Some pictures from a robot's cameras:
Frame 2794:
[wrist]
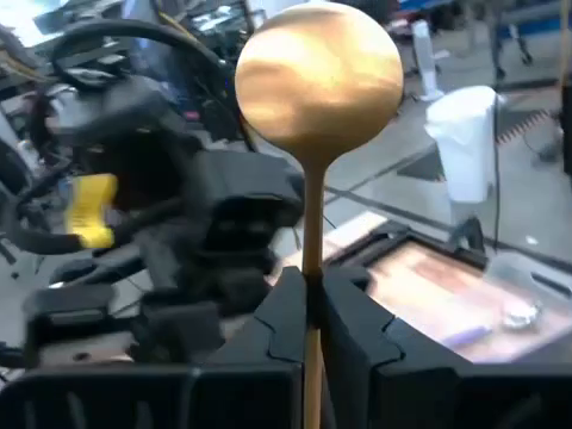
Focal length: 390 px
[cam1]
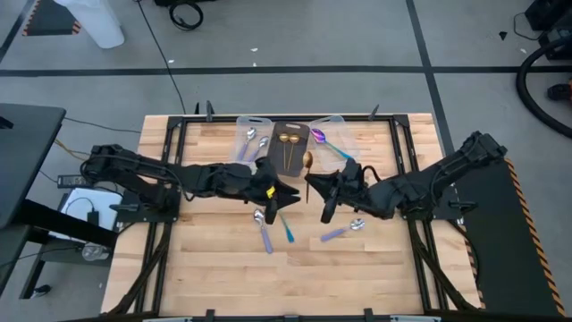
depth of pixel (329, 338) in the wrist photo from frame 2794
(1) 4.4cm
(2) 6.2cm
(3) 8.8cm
(3) 8.8cm
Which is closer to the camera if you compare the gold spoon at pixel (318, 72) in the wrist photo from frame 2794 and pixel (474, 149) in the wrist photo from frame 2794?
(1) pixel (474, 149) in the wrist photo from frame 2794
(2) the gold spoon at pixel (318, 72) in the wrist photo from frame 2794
(2) the gold spoon at pixel (318, 72) in the wrist photo from frame 2794
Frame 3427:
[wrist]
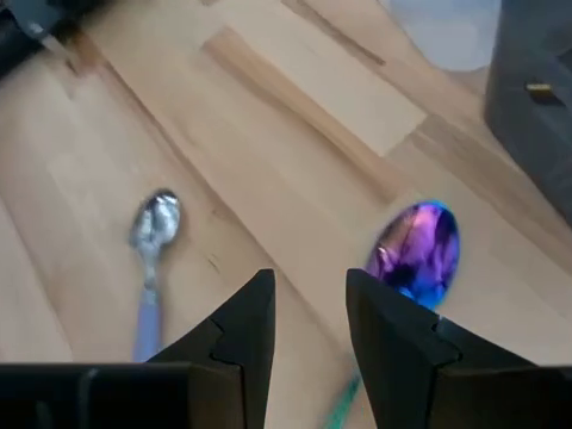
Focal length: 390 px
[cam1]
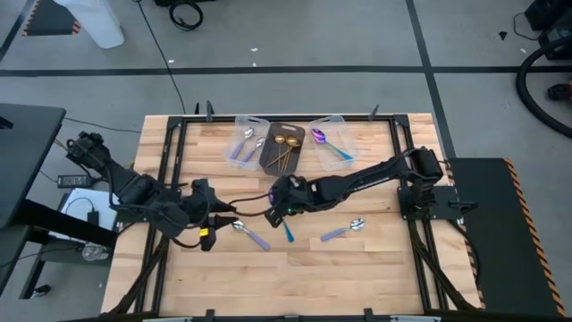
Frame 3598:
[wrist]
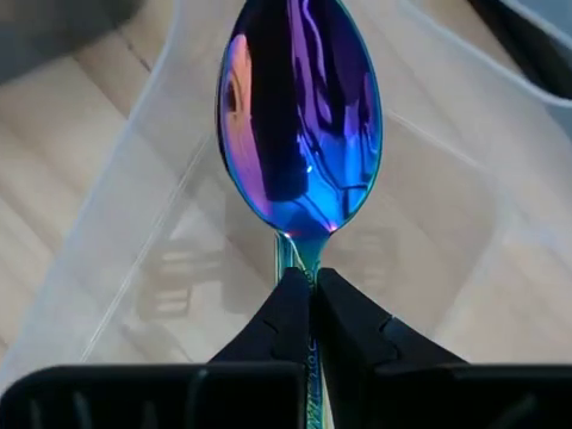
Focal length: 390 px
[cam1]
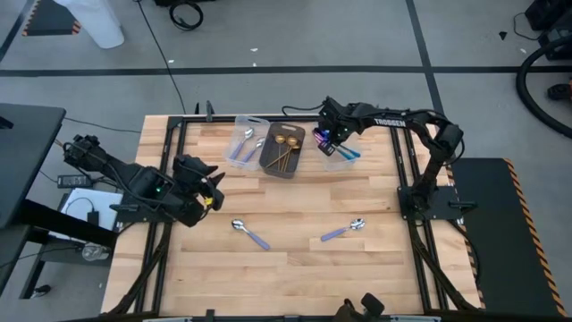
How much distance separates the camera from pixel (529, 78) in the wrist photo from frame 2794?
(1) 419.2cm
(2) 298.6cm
(1) 419.2cm
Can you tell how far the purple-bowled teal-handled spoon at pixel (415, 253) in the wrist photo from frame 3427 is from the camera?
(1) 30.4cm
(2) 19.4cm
(2) 19.4cm
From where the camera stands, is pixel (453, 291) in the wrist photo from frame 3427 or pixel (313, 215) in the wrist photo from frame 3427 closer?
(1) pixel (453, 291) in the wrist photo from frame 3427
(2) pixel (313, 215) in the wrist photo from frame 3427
(1) pixel (453, 291) in the wrist photo from frame 3427
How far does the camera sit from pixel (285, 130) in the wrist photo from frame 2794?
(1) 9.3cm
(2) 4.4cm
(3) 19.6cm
(1) 9.3cm
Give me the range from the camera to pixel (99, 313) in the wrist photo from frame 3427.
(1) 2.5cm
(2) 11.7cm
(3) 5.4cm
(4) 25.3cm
(4) 25.3cm
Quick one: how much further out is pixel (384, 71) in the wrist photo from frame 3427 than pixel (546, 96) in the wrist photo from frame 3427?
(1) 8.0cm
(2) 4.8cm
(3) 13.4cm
(1) 8.0cm
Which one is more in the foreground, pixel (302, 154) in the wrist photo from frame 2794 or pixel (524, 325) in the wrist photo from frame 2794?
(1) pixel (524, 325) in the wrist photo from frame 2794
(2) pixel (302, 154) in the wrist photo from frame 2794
(2) pixel (302, 154) in the wrist photo from frame 2794
